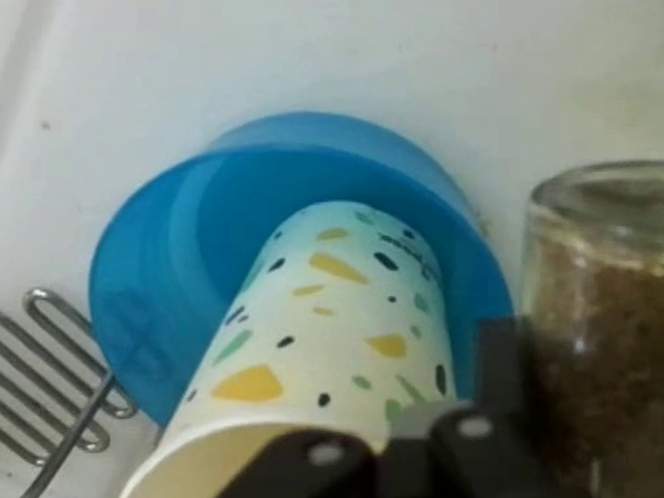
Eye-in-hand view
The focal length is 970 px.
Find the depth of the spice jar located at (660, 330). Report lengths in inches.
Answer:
5.1in
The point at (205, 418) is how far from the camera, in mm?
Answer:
212mm
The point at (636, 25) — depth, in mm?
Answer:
263mm
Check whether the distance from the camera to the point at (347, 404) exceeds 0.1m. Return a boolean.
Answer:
True
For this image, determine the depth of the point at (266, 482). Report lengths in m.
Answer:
0.113m
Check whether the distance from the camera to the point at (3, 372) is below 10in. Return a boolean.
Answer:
False
